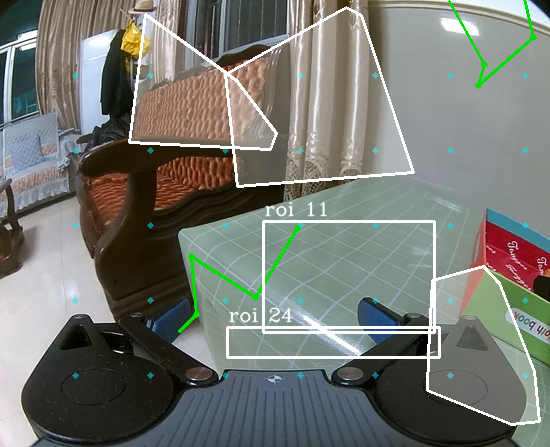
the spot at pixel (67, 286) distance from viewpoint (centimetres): 84.3
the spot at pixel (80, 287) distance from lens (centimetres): 85.0
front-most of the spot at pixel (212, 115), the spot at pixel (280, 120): spot at pixel (280, 120)
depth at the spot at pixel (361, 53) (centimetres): 51.0
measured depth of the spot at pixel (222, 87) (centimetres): 83.3
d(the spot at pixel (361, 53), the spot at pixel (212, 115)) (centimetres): 57.9
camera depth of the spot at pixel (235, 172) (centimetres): 77.8
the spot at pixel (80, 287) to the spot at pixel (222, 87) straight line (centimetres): 99.2
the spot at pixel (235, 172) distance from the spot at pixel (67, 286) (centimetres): 88.6
